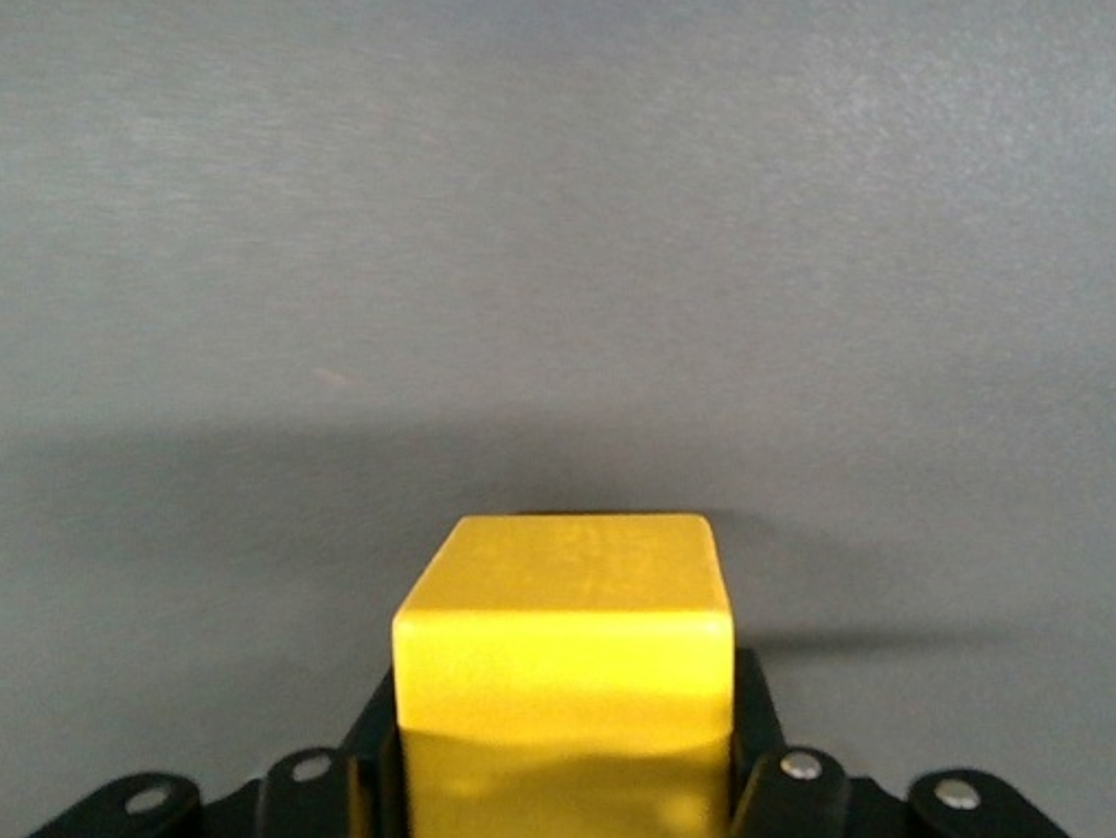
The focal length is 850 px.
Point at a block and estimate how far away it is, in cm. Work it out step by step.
Pixel: (560, 735)
Opposite edges: (395, 715), (735, 715)
Apparent size = 735 - 395 = 340 px
Physical size ~ 4.7 cm
Distance = focal length * physical size / apparent size = 850 * 4.7 / 340 = 11.8 cm
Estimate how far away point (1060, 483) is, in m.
0.181
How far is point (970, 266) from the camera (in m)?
0.174
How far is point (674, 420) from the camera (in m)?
0.179
